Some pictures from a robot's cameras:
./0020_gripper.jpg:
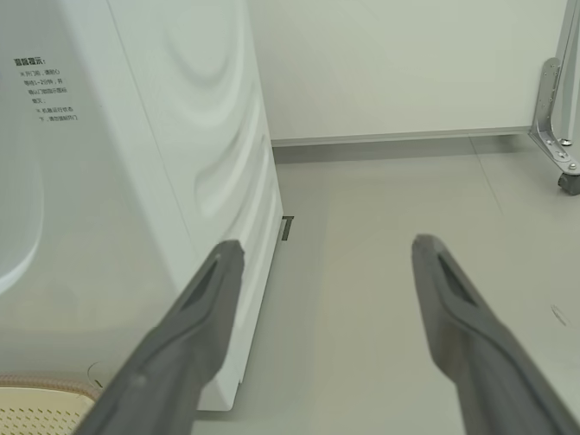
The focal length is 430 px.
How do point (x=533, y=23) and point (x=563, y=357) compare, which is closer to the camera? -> Point (x=563, y=357) is in front.
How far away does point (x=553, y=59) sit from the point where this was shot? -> 0.846 meters, roughly.
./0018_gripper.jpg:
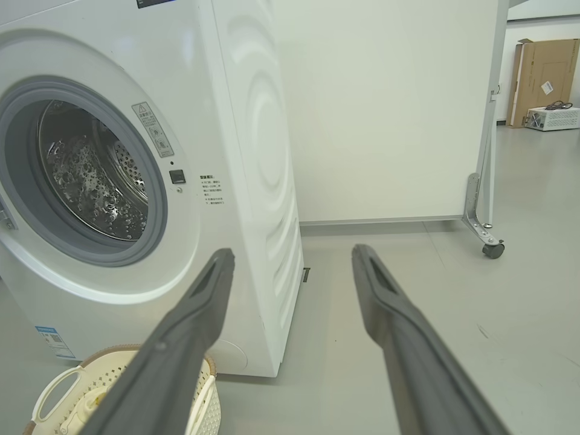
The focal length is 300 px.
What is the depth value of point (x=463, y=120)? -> 0.944 meters or so.
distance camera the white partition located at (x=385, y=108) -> Around 0.962 meters.
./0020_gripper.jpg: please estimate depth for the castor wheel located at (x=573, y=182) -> 0.824 meters or so.
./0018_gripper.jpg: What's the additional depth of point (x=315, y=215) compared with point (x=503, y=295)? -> Looks like 0.370 meters.
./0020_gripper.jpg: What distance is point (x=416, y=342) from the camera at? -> I'd estimate 0.624 meters.
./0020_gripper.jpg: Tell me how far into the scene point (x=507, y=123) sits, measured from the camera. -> I'd say 0.946 meters.
